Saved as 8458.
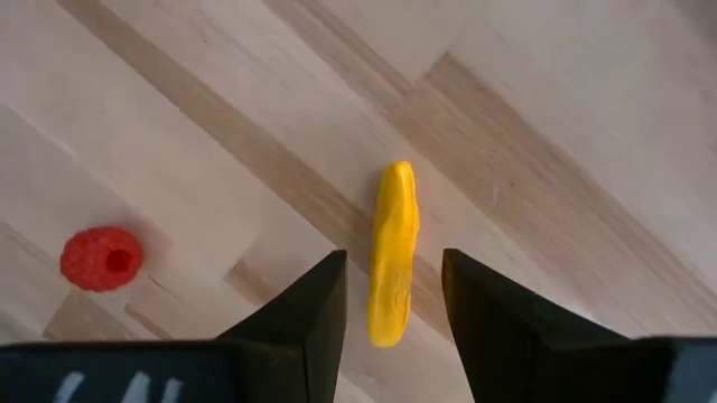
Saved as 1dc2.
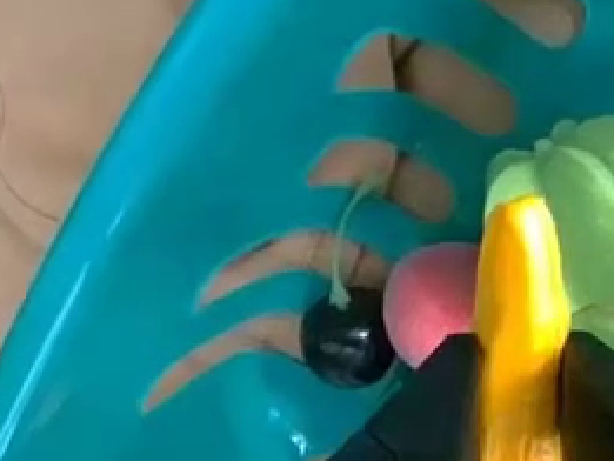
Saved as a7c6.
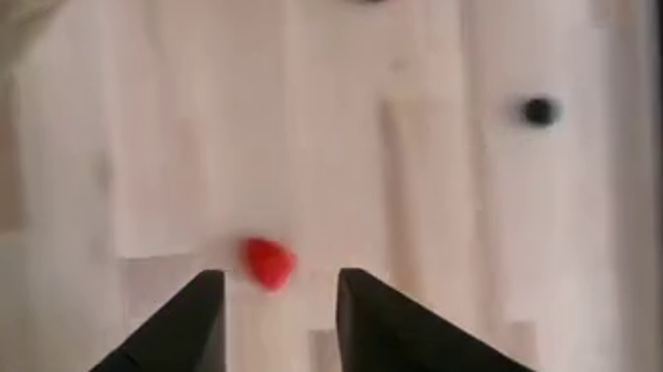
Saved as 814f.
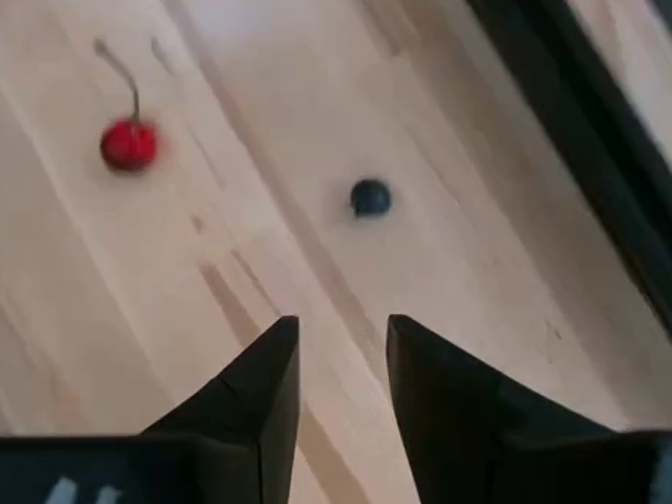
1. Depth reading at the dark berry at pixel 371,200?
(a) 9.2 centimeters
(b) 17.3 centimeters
(b) 17.3 centimeters
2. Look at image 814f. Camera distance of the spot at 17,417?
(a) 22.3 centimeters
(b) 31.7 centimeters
(a) 22.3 centimeters
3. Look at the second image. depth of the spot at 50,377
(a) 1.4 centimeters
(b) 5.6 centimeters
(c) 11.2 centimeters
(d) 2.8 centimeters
(c) 11.2 centimeters
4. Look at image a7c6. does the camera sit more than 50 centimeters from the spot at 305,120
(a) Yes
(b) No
(b) No
